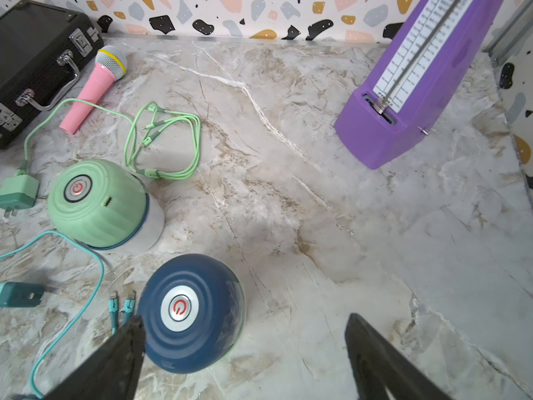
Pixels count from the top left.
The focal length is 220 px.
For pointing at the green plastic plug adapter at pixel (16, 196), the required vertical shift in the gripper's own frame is down.
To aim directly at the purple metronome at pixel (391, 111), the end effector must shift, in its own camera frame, up.
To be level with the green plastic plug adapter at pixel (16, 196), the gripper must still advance 23.6 cm.
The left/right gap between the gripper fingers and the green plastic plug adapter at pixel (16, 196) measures 34.8 cm left.
